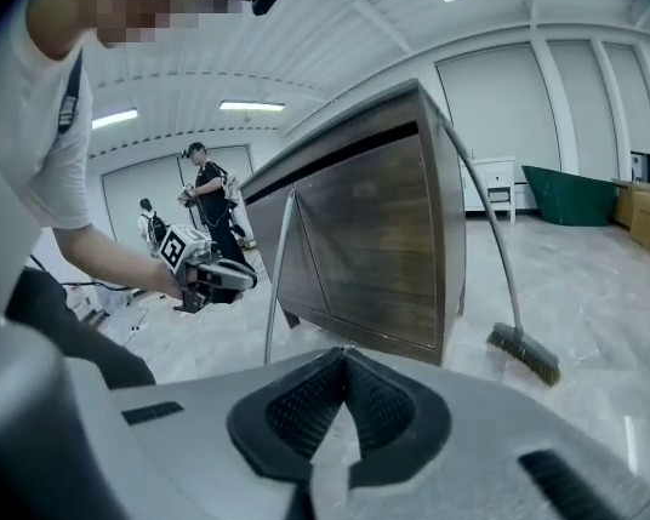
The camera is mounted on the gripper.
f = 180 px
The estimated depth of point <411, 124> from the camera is 25.0cm.
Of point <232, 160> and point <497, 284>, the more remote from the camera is point <232, 160>.
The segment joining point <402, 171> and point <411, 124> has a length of 8.6cm.
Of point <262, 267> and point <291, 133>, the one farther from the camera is point <291, 133>.
